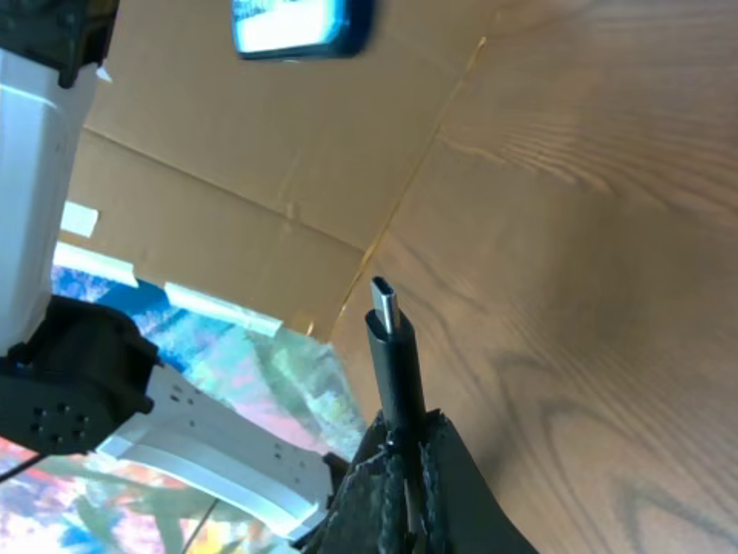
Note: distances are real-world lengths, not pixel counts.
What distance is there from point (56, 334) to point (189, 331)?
68.6cm

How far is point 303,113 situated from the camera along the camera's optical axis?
898 mm

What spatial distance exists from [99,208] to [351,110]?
0.475m

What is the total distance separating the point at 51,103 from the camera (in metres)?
0.261

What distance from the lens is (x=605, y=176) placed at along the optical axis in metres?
0.512

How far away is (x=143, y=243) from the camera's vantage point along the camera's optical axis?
92.9 centimetres

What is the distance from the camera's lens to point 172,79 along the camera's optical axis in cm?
83.2

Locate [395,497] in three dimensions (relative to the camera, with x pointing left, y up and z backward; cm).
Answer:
(-0.4, -2.9, -6.6)

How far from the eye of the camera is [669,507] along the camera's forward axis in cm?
33.7

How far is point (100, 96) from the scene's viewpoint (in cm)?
81.9

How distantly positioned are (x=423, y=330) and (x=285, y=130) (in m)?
0.447

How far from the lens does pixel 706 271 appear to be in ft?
1.231

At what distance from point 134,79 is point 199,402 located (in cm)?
65.1

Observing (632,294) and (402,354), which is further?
(632,294)

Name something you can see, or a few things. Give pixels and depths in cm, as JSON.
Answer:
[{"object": "phone", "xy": [299, 25], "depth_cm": 9.6}, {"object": "connector", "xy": [394, 347], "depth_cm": 8.3}]

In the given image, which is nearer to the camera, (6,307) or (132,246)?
(6,307)

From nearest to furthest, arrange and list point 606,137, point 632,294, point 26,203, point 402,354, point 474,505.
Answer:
1. point 474,505
2. point 402,354
3. point 26,203
4. point 632,294
5. point 606,137

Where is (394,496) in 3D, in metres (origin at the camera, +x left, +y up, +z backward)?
(-0.003, -0.029, -0.066)
